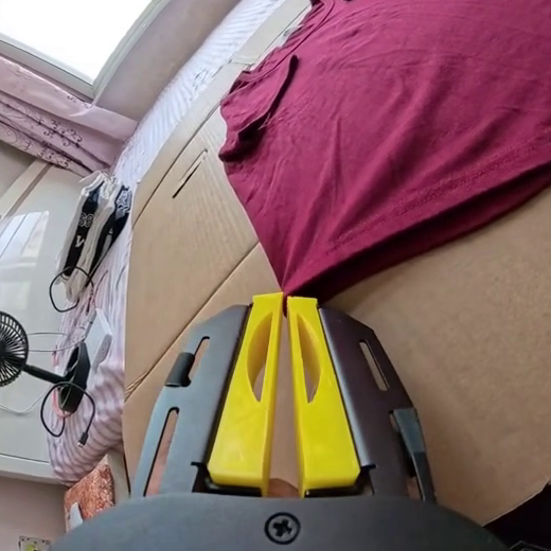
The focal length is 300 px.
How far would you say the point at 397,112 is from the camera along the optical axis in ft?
0.832

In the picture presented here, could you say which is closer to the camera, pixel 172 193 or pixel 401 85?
pixel 401 85

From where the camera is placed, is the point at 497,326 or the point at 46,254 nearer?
the point at 497,326

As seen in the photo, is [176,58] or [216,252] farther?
[176,58]

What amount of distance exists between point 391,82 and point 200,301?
35.6 centimetres

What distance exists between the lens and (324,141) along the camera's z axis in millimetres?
320

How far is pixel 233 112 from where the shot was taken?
1.927ft

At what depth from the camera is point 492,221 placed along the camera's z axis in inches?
6.76

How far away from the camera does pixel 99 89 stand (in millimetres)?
2229

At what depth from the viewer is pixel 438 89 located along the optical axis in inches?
8.96

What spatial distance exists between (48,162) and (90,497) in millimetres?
2840

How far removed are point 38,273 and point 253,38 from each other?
1.621 metres

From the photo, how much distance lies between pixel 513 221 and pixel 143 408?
50.7 centimetres

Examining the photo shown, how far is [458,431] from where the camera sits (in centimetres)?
14.5

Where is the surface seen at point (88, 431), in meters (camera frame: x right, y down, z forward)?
(-0.500, 0.407, 0.632)

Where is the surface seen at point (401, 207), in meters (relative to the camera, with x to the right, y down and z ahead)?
(0.098, -0.054, 0.219)

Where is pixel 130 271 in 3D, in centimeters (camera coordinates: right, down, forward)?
(-38.9, -1.4, 75.1)

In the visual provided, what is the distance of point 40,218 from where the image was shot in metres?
1.711

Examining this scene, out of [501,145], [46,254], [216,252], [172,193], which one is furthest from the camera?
[46,254]

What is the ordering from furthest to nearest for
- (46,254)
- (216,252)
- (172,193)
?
(46,254), (172,193), (216,252)

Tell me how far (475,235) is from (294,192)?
0.643ft

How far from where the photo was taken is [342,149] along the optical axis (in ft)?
0.953

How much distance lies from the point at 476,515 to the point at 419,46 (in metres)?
0.434
